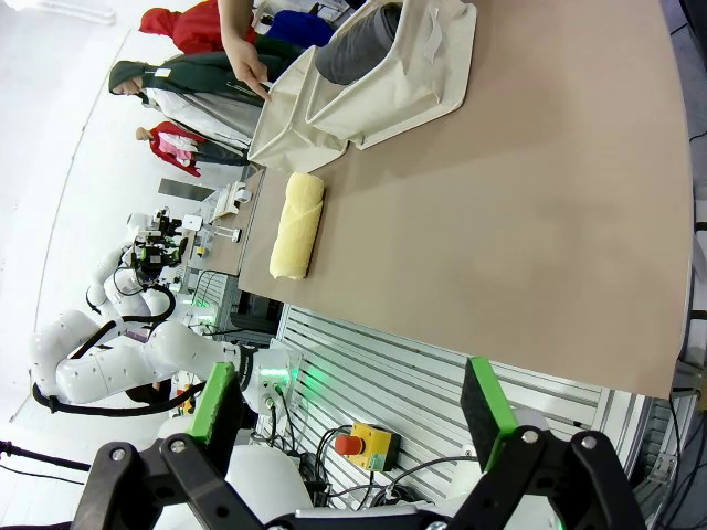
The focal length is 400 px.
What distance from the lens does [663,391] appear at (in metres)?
0.233

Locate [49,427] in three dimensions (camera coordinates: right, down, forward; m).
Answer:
(-3.399, 1.728, 3.310)

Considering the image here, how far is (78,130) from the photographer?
376.7cm

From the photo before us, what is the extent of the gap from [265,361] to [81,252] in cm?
401.3

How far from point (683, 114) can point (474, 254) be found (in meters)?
0.276

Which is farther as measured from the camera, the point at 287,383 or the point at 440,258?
the point at 287,383

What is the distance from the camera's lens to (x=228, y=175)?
4506mm

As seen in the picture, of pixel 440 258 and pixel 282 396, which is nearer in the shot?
pixel 440 258

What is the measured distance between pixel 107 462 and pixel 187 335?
917 mm

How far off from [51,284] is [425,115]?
4703mm

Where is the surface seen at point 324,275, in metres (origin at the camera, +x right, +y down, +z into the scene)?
(-0.055, 0.005, 0.744)

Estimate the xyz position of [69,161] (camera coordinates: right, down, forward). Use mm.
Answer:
(-3316, -1293, 3721)

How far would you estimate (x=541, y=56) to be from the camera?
40.1cm

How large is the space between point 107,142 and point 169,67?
2954 millimetres

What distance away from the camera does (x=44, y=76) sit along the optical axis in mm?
3473

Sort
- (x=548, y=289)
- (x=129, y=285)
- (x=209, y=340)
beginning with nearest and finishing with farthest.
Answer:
(x=548, y=289)
(x=209, y=340)
(x=129, y=285)

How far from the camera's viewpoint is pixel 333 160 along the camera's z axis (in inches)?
32.92

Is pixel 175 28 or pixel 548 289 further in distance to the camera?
pixel 175 28

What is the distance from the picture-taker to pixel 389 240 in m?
0.593

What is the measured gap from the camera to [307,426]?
3.098 ft

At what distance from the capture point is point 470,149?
486 mm

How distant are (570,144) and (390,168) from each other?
32.7 centimetres

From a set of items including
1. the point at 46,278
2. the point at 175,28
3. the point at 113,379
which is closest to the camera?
the point at 113,379
